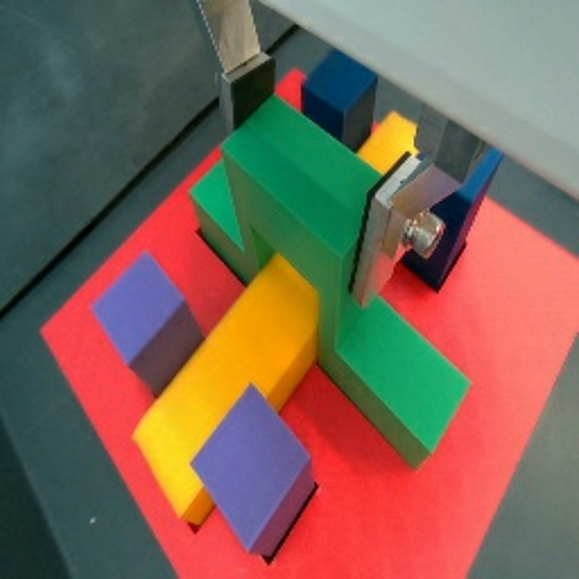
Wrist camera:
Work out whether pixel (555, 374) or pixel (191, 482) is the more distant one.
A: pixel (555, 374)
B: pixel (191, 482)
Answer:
A
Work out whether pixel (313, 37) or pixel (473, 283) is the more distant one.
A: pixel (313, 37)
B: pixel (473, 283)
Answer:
A
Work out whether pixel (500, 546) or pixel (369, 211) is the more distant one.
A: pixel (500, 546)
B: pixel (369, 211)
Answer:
A
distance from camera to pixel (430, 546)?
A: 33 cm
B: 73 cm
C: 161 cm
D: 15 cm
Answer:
D
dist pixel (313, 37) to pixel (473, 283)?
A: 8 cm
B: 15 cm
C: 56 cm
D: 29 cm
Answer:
D
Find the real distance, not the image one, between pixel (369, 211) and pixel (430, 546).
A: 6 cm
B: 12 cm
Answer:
B
